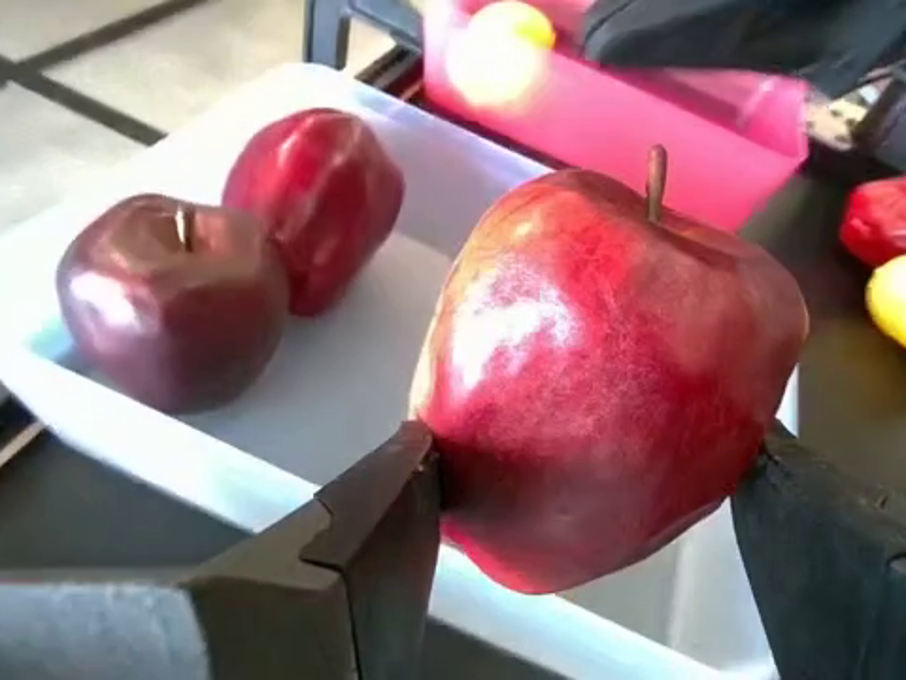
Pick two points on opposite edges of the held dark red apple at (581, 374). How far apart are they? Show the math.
Physical span ≈ 5.6 cm
Opposite edges: (459, 255), (717, 505)
Apparent span = √((717 − 459)² + (505 − 255)²) = 359 px
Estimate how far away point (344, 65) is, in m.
0.446
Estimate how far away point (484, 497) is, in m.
0.096
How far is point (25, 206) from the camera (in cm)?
130.0
